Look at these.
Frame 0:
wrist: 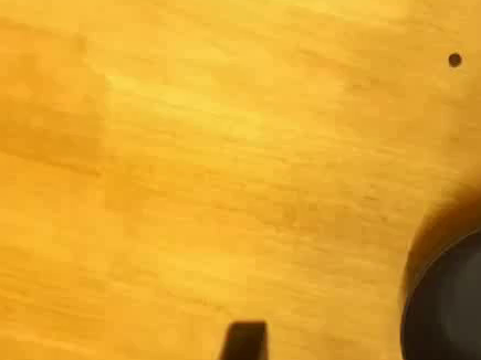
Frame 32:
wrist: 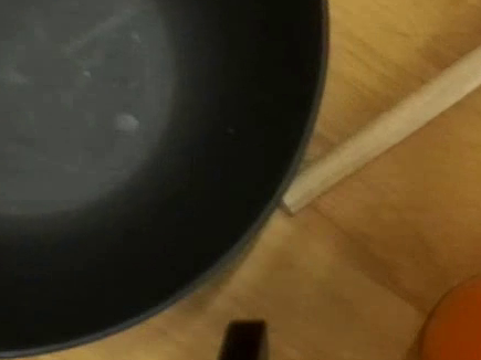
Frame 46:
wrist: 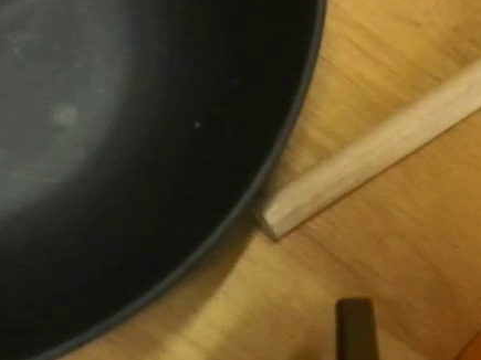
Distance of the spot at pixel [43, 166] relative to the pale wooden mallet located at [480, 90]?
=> 12.0 cm
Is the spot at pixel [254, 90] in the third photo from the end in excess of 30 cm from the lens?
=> yes
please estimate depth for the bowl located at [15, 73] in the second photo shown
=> 28.2 cm
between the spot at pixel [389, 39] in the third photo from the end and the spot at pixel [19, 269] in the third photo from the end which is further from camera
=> the spot at pixel [19, 269] in the third photo from the end
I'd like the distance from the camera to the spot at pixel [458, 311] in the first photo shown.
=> 58.8 cm
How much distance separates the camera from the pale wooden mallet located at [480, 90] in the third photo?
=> 22.4 cm
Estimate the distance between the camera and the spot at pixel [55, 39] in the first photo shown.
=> 58.8 cm
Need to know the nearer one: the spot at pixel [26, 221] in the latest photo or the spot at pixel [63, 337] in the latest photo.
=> the spot at pixel [63, 337] in the latest photo
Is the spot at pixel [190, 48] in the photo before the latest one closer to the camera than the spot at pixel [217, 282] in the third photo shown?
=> no
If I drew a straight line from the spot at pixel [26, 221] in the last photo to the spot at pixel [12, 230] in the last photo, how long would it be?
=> 0.4 cm
